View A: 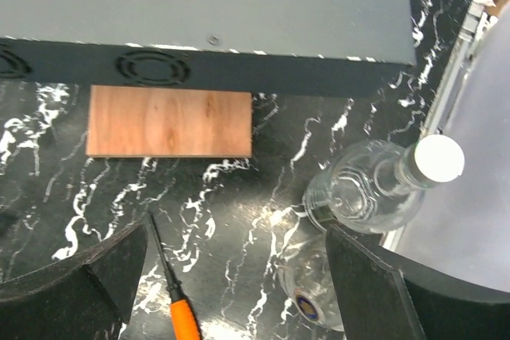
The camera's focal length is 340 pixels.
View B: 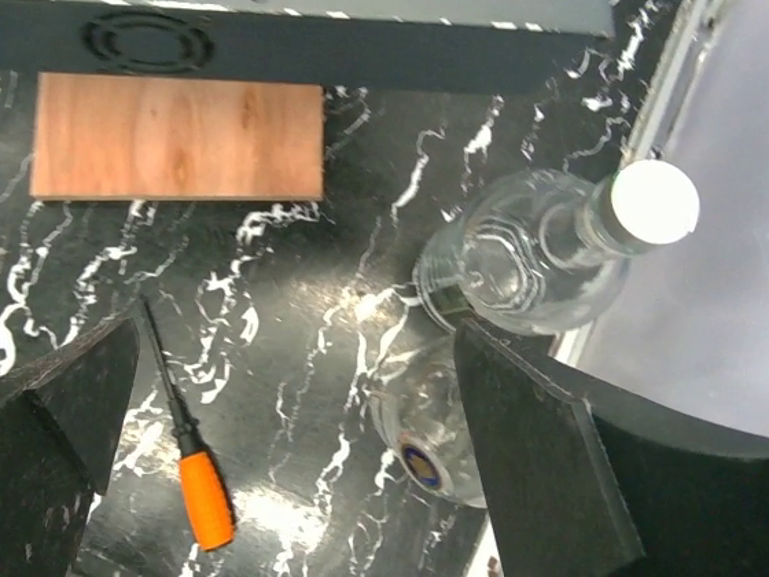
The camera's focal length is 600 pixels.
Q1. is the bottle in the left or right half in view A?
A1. right

